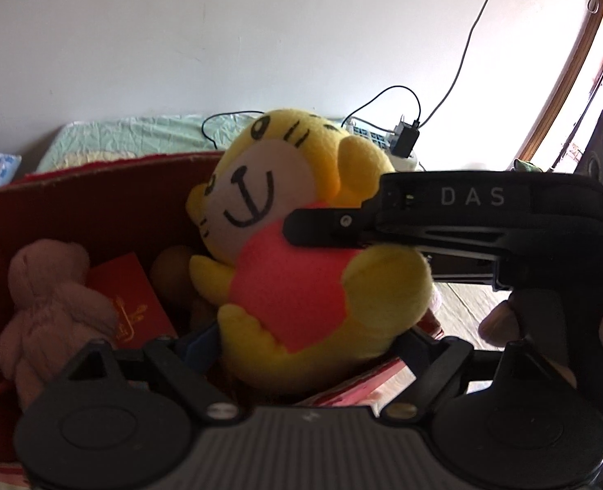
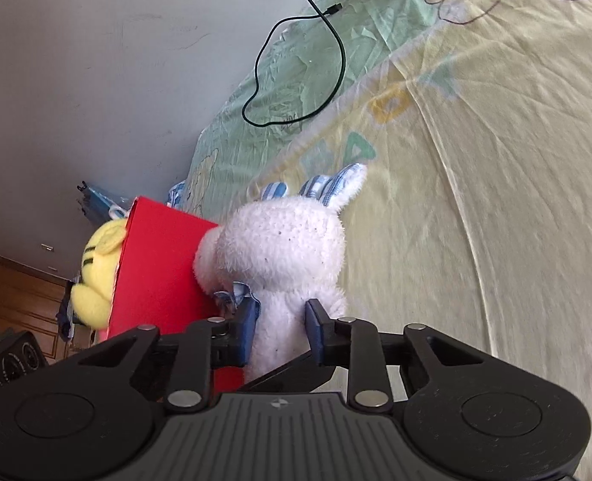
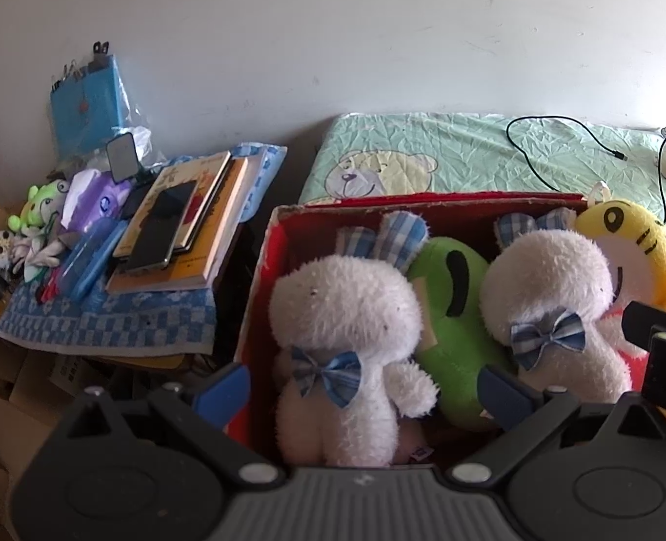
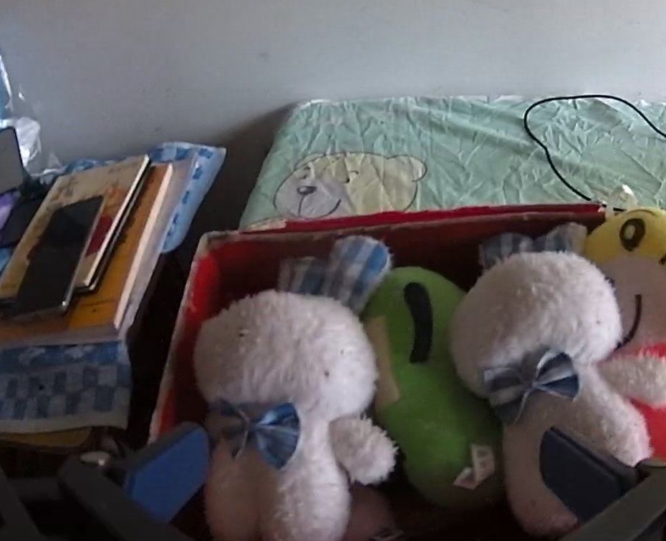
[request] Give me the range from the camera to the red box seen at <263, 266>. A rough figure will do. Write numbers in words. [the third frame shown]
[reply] Twenty-three centimetres.
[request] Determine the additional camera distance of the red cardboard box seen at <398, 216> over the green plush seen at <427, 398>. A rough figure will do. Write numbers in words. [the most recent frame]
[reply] Six centimetres.
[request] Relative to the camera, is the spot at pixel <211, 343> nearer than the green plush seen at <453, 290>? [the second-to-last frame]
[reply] No.
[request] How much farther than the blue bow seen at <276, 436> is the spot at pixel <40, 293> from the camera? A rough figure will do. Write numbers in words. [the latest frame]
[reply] Twenty-five centimetres.
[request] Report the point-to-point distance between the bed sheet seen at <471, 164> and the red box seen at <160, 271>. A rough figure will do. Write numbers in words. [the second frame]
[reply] Twenty-five centimetres.
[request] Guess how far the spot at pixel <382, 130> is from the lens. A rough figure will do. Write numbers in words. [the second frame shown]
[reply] Twenty-one centimetres.
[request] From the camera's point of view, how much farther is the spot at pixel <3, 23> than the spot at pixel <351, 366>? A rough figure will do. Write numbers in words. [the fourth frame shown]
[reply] Thirty-nine centimetres.
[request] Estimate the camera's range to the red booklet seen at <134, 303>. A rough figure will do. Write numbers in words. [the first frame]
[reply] Twenty centimetres.
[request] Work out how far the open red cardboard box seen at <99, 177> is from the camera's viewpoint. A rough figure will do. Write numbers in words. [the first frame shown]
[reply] Eighteen centimetres.
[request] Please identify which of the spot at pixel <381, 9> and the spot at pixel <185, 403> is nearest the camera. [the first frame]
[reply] The spot at pixel <185, 403>.
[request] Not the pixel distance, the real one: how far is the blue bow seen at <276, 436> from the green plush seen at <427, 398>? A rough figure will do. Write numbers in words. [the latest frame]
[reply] Seven centimetres.
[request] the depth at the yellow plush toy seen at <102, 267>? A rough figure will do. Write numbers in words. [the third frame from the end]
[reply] Twenty-three centimetres.
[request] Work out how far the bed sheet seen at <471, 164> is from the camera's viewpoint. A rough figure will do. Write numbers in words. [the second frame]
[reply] Fifteen centimetres.
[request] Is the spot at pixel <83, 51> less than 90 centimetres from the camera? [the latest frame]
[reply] Yes.
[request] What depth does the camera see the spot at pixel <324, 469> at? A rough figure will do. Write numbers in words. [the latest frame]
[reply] Twenty centimetres.
